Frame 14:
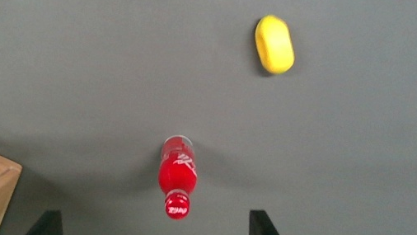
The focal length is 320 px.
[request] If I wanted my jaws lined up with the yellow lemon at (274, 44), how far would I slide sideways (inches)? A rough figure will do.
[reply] right: 6
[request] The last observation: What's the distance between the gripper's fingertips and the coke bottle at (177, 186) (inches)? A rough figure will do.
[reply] 10
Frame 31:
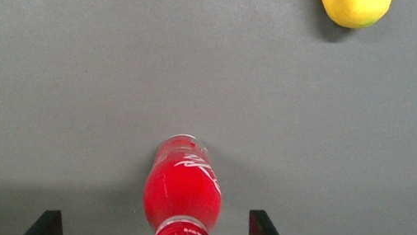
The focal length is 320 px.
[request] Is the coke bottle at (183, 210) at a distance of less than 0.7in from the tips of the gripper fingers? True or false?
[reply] False
